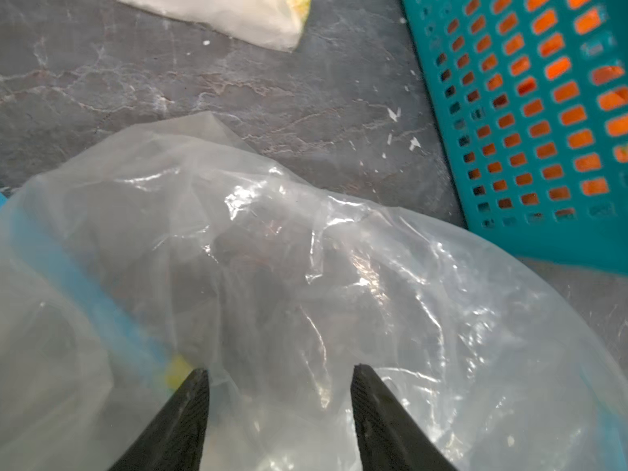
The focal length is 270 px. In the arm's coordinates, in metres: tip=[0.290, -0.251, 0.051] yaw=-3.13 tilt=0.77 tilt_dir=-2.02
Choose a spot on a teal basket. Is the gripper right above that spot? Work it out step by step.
Teal basket: at (566, 235)
Spot straight below the gripper: (253, 365)
Error right in the image ≈ 0.151 m
Error up in the image ≈ 0.056 m
Image right, in the arm's axes = (cos(yaw), sin(yaw)) = (cos(-3.13), sin(-3.13)) = (-1.000, -0.012)
Image up, in the arm's axes = (-sin(yaw), cos(yaw)) = (0.012, -1.000)
Move = error right × image right + error up × image up = 0.151 × (-1.000, -0.012) + 0.056 × (0.012, -1.000) = (-0.150, -0.058) m
Target = tip + move = (0.290, -0.251) + (-0.150, -0.058) = (0.140, -0.309) m
Length of the move = √((-0.150)² + (-0.058)²) = 0.161 m
Lined up (within 0.02 m)? 0.161 ≥ 0.02, so no
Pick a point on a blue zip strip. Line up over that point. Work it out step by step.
Blue zip strip: at (66, 273)
Spot straight below the gripper: (253, 365)
Error right in the image ≈ -0.075 m
Error up in the image ≈ 0.037 m
Image right, in the arm's axes = (cos(yaw), sin(yaw)) = (cos(-3.13), sin(-3.13)) = (-1.000, -0.012)
Image up, in the arm's axes = (-sin(yaw), cos(yaw)) = (0.012, -1.000)
Move = error right × image right + error up × image up = -0.075 × (-1.000, -0.012) + 0.037 × (0.012, -1.000) = (0.075, -0.036) m
Target = tip + move = (0.290, -0.251) + (0.075, -0.036) = (0.365, -0.287) m
Length of the move = √(0.075² + (-0.036)²) = 0.083 m
Lined up before the move (within 0.02 m)? 0.083 ≥ 0.02, so no
